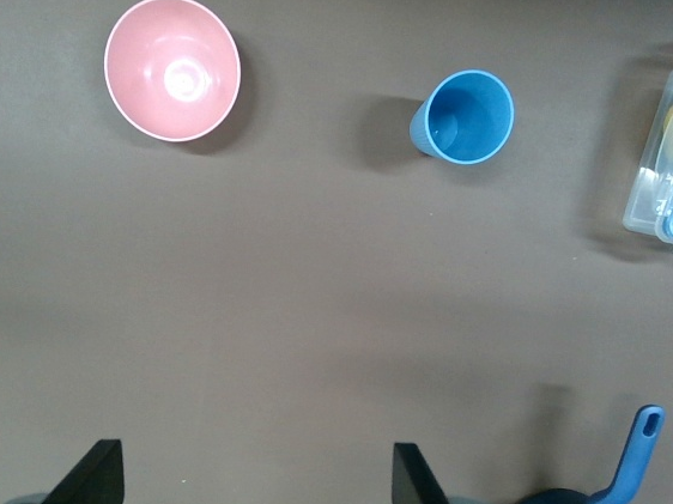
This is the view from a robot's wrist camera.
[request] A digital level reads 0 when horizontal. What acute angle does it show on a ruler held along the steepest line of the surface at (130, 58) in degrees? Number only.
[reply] 51
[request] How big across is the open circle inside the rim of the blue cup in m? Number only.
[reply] 0.08
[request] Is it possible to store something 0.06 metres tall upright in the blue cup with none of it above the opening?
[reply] yes
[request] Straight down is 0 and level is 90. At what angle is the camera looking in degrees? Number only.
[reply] 11
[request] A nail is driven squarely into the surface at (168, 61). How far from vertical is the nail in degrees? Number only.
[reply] 18
